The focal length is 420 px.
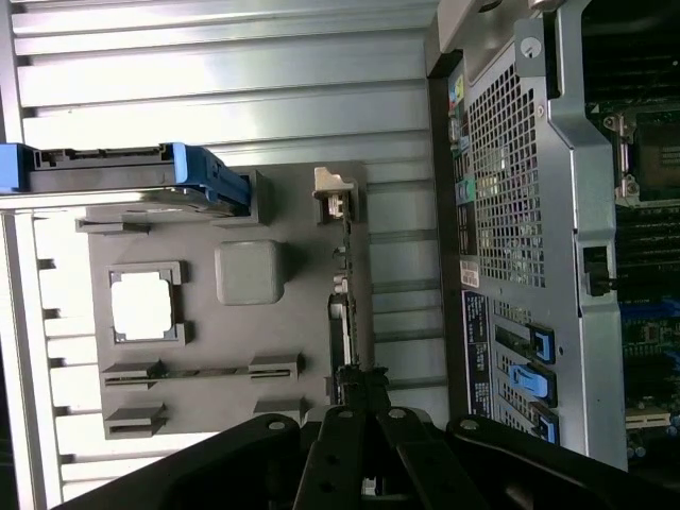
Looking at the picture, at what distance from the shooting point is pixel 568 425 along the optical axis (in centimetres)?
18.1

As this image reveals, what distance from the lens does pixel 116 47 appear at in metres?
0.33

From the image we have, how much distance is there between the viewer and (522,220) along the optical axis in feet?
0.70

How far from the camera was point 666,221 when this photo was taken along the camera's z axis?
12.38 inches

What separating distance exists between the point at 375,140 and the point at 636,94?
198 millimetres

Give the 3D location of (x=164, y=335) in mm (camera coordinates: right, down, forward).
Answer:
(-134, 58, 320)

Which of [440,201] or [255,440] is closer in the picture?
[255,440]

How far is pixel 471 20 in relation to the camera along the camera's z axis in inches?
9.36

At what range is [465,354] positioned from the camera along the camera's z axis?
12.63 inches

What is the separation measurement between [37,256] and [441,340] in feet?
1.10

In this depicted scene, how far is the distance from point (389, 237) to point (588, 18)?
0.21 m

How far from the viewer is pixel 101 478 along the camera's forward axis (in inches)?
13.57

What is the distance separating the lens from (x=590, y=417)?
167 millimetres

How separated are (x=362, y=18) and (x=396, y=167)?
0.12 meters

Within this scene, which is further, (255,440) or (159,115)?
(159,115)

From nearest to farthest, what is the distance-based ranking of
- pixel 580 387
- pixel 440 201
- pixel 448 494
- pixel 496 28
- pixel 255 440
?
pixel 448 494 → pixel 255 440 → pixel 580 387 → pixel 496 28 → pixel 440 201

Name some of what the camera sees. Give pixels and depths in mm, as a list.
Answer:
- gpu (340, 308): 256 mm

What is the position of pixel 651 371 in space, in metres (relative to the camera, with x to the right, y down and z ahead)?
(0.243, 0.086, 0.321)
